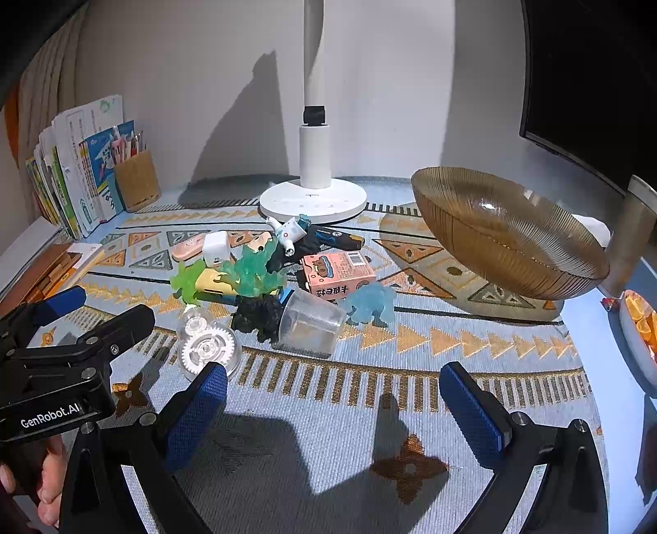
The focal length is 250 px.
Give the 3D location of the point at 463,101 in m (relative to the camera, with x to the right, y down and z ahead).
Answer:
(0.218, -0.312, 0.285)

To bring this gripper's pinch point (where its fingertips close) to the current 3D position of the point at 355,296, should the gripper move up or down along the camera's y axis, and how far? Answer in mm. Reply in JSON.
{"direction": "up", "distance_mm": 32}

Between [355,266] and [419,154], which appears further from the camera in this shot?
[419,154]

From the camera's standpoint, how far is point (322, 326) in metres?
0.171

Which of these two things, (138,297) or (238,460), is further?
(138,297)

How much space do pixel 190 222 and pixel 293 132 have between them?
23.3cm

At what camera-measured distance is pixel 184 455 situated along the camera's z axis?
6.1 cm

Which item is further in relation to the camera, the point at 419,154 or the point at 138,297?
the point at 419,154

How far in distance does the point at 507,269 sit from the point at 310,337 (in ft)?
0.528

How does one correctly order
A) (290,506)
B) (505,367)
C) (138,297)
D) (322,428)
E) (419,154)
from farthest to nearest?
(419,154) → (138,297) → (505,367) → (322,428) → (290,506)

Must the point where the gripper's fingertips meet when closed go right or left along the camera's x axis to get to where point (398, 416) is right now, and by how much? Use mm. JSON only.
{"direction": "right", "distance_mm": 40}

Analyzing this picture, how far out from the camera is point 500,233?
30.7 centimetres

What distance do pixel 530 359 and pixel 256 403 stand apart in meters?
0.215

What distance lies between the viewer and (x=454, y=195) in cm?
32.5

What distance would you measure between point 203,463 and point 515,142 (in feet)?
1.886

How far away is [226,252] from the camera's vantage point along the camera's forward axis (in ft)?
0.791

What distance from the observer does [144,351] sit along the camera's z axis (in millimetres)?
166

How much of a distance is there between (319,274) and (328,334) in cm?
5.6

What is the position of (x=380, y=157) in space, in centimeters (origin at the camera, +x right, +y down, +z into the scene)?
(8.5, -23.0, 38.9)

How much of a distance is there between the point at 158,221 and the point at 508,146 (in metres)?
0.628

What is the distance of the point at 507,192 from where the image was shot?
304 mm

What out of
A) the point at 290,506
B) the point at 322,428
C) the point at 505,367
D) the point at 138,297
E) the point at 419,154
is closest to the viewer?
the point at 290,506

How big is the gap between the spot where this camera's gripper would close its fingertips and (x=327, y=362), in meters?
0.040

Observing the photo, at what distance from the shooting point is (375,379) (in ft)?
0.516

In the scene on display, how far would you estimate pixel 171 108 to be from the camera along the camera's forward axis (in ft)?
1.134

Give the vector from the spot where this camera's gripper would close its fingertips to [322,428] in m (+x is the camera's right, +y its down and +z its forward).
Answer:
(-0.006, 0.044, 0.004)

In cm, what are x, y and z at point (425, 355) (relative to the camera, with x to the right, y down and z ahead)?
(6.8, 4.7, 17.0)
